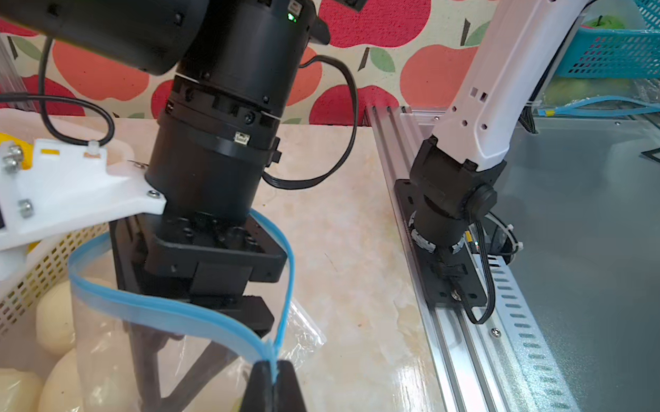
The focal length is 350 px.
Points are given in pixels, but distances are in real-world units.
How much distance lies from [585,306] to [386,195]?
264 millimetres

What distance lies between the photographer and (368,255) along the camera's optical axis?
492 mm

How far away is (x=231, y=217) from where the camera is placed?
152 mm

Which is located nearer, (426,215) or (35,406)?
(35,406)

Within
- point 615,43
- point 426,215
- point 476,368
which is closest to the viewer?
point 476,368

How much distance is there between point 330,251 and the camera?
0.489 meters

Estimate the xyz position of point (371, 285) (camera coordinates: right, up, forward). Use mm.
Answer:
(47, -91, 464)

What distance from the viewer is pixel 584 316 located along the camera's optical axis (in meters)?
0.480

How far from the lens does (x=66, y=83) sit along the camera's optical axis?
636mm

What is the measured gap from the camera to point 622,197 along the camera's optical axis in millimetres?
634

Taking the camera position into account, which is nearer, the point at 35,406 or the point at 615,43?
the point at 35,406

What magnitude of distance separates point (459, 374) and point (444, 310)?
67 millimetres

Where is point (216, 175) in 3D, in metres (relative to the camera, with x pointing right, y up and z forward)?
(-0.049, 0.012, 0.142)

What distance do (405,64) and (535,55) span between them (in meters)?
0.391

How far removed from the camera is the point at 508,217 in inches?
22.46

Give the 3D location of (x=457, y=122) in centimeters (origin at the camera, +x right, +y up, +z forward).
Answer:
(12.7, 8.3, 38.6)

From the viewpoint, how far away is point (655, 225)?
1.965 feet

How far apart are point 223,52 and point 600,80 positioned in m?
0.856

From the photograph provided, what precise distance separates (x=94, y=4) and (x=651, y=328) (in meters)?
0.607

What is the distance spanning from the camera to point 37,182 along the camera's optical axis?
0.379 feet

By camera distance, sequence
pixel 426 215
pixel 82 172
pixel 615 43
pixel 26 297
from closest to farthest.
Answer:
1. pixel 82 172
2. pixel 26 297
3. pixel 426 215
4. pixel 615 43

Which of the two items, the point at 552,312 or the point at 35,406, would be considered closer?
the point at 35,406

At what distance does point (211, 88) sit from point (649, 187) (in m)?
0.758
